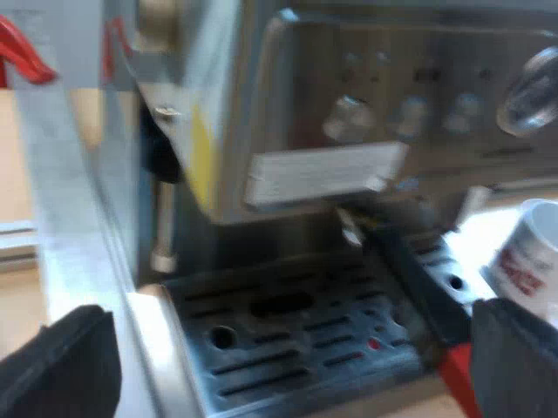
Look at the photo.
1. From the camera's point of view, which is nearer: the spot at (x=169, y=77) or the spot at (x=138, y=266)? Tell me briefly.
Closer: the spot at (x=169, y=77)
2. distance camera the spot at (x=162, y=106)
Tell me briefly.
I'd say 9.3 inches.
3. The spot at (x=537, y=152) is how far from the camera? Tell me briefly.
The spot at (x=537, y=152) sits about 10.4 inches away.
